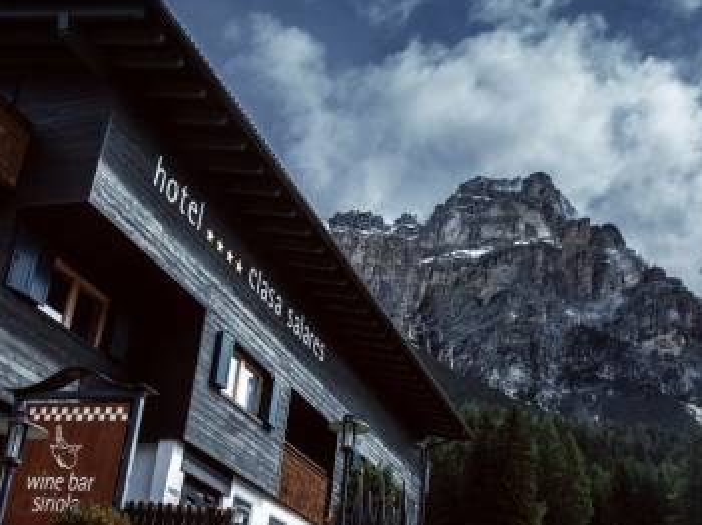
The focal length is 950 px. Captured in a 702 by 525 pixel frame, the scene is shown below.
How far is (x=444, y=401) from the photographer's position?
34.4 meters

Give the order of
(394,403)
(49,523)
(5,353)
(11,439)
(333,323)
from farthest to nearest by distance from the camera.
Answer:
1. (394,403)
2. (333,323)
3. (5,353)
4. (49,523)
5. (11,439)

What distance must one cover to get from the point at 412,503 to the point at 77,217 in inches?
852

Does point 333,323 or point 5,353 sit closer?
point 5,353

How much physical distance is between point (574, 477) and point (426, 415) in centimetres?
3817

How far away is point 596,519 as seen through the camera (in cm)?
7720

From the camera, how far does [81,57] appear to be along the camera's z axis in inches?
713

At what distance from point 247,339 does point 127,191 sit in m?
5.81

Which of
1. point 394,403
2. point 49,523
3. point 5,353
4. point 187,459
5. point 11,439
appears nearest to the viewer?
point 11,439

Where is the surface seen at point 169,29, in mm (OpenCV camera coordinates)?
(-3372, -4321, 17690)

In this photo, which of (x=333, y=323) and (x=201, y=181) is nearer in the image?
(x=201, y=181)

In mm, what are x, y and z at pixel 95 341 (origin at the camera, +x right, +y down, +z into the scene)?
(-5640, 1743, 20582)

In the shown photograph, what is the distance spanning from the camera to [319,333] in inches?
1102

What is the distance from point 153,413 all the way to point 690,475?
229 ft

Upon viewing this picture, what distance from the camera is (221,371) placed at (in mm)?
21245

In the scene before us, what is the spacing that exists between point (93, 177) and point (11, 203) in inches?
74.3

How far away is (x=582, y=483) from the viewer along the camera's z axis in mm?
70460

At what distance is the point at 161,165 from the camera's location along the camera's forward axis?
20000 mm

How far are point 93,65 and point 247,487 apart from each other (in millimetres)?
10786

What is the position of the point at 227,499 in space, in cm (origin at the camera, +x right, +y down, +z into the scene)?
(-291, 561, 2201)

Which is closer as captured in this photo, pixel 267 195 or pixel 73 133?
pixel 73 133

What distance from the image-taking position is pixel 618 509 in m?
79.8

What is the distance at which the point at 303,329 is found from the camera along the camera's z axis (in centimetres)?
2671
